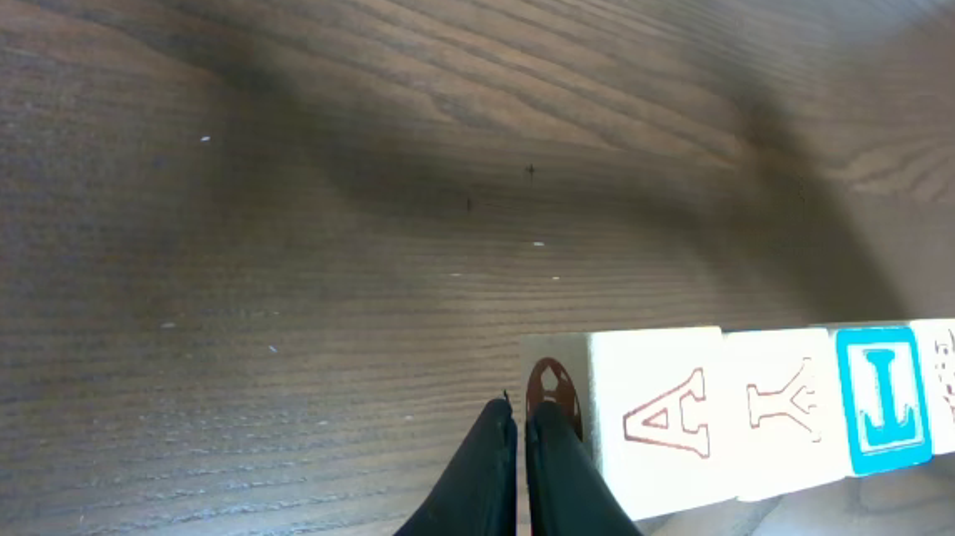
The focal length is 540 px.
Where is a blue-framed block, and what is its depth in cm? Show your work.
Location: (885, 413)
Endpoints: (873, 327), (894, 470)
Size in pixels = √((894 - 873)² + (470 - 327)²) = 145 px
Real size ≈ 3.3 cm
Depth = focal length × real size / size in pixels = 540 × 3.3 / 145 = 12.3 cm
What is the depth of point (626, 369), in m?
0.094
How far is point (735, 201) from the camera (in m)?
0.341
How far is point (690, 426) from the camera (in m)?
0.098
